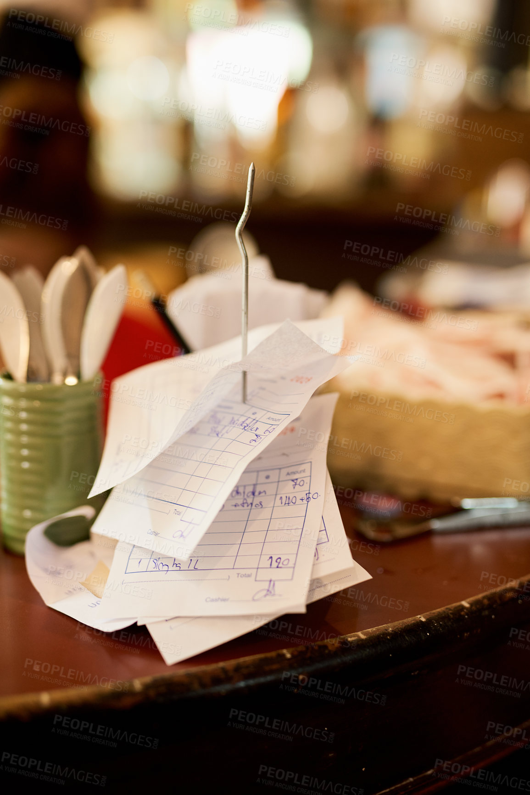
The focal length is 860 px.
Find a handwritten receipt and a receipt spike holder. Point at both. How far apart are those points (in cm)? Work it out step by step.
Handwritten receipt: pixel (217, 445), depth ≈ 38.6 cm
Receipt spike holder: pixel (245, 273), depth ≈ 38.8 cm
Gap in the image plane ≈ 7.8 cm
Depth gap = 38.8 − 38.6 = 0.2 cm
Total distance = √(gap in the image plane² + depth gap²) = √(7.8² + 0.2²) = 7.8 cm
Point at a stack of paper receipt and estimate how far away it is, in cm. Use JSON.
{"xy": [212, 497], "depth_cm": 36.7}
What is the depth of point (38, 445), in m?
0.431
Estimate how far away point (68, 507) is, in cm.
44.1
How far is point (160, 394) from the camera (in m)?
0.420
